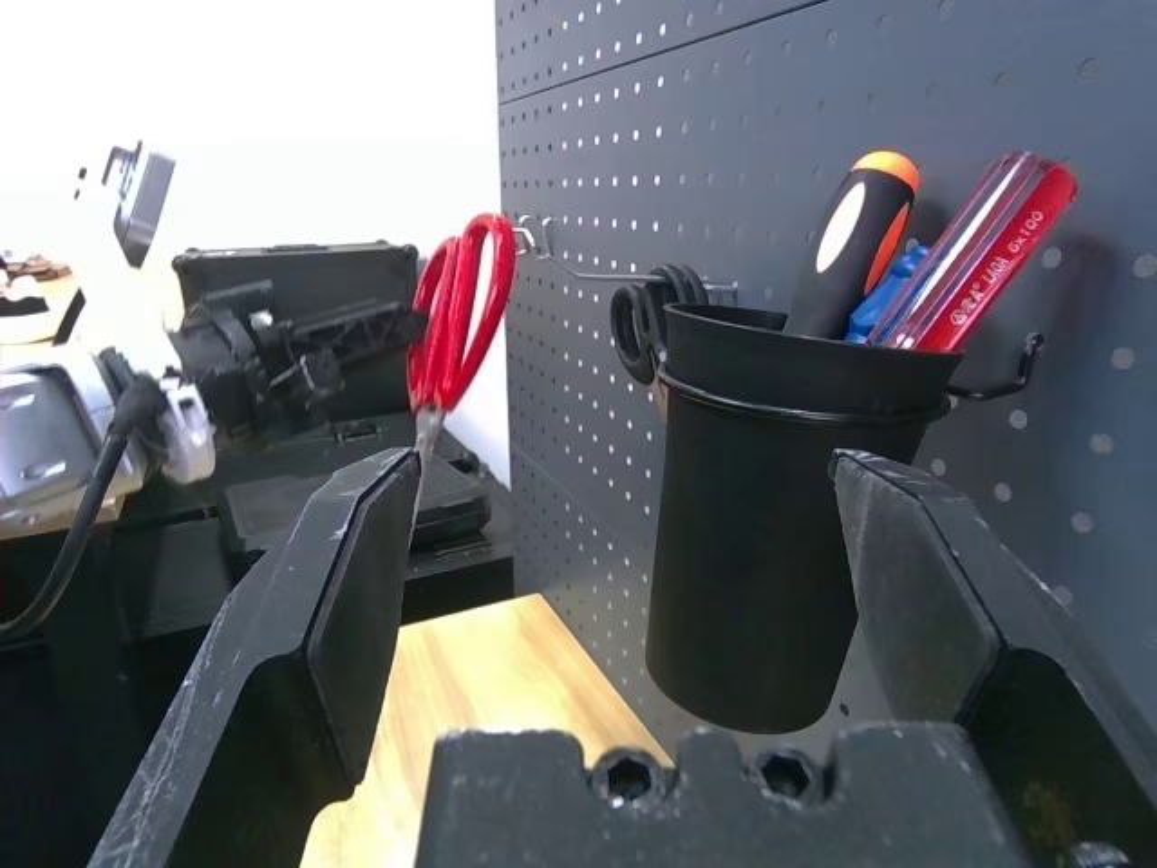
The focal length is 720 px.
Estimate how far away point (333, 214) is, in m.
1.414
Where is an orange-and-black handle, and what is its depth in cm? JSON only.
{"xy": [865, 217], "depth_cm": 22.2}
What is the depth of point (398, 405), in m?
1.424
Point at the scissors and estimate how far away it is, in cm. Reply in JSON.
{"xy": [443, 366], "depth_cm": 30.3}
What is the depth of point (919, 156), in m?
0.239
